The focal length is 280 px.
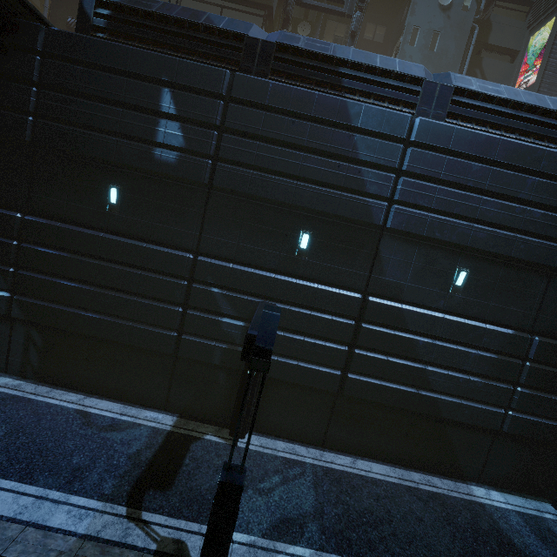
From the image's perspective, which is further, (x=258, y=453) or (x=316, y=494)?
(x=258, y=453)

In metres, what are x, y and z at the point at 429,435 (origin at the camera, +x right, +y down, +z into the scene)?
(5.56, 5.78, 10.25)

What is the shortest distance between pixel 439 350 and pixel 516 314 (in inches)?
117

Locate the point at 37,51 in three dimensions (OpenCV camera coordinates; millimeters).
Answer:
(-7662, -7218, 8867)

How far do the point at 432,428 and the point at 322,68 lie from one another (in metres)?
13.2

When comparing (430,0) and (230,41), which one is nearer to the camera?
(230,41)

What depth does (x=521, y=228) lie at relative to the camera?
9.16 m

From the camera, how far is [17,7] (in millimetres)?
8508

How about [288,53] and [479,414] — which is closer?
[288,53]

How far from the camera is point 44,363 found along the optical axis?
1020 centimetres

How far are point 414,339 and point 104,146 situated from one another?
40.1ft

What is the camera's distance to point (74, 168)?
9.40m

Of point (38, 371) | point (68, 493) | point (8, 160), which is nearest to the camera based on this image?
point (68, 493)

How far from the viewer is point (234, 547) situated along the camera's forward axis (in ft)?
20.9

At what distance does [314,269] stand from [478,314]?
5.93 metres

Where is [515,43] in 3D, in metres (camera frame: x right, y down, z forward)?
(18.19, -18.06, 21.36)

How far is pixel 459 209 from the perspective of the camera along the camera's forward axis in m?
9.12

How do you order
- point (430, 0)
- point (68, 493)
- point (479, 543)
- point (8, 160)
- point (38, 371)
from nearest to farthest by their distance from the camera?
point (68, 493) < point (479, 543) < point (8, 160) < point (38, 371) < point (430, 0)

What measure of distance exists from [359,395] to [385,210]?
21.3 feet

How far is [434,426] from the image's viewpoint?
1021 centimetres

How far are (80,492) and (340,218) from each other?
10.3 metres

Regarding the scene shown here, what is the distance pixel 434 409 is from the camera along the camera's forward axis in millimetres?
9914

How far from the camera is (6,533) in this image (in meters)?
5.64
